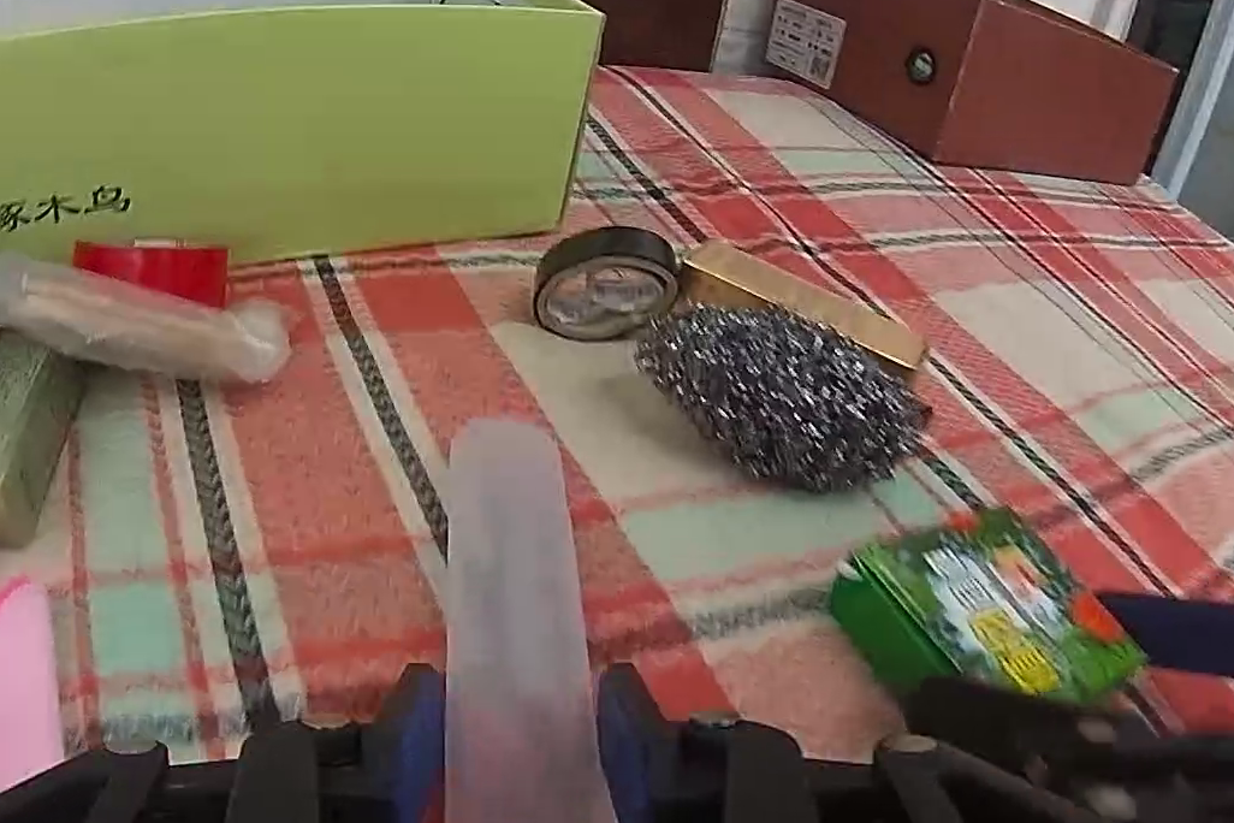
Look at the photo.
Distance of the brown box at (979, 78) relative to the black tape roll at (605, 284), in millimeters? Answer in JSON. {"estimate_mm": 337}
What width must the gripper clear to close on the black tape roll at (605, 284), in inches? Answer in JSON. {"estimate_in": 1.7}
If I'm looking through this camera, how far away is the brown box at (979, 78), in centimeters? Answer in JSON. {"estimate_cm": 43.4}
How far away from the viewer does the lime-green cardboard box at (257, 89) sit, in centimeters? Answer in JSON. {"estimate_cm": 23.8}
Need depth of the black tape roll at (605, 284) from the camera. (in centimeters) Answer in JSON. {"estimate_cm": 26.6}
